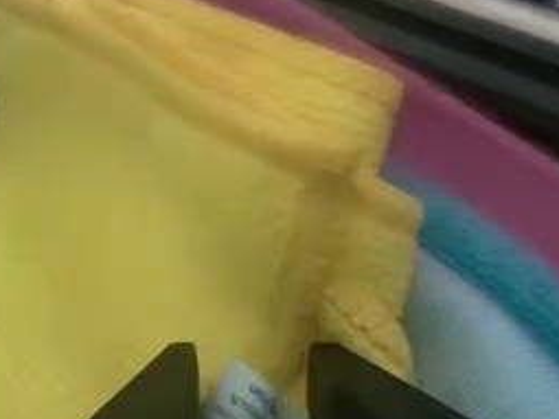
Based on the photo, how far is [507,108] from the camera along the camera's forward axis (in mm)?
194

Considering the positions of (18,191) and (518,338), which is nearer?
(518,338)

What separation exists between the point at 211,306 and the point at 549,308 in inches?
2.39

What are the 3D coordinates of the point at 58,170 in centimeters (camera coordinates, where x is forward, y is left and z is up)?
(15.1, 4.8, 0.9)

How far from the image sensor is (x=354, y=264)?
125mm

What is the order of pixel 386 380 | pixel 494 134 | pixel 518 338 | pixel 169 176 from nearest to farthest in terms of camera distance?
pixel 386 380, pixel 518 338, pixel 169 176, pixel 494 134

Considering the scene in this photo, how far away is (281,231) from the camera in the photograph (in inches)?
4.90

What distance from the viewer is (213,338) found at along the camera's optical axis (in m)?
0.124

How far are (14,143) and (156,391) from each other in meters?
0.095

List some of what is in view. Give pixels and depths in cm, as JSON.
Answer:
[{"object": "light blue towel", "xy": [511, 374], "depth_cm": 11.1}]

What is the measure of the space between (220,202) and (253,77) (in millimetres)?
30

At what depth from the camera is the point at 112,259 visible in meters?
0.139

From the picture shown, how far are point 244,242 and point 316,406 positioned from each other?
36 mm

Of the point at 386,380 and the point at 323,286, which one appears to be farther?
the point at 323,286

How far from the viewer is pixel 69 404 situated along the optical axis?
12.9cm

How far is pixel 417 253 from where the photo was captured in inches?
5.19

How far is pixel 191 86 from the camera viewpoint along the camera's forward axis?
14.4 centimetres

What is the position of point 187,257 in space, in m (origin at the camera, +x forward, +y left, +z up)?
(0.132, 0.017, -0.009)
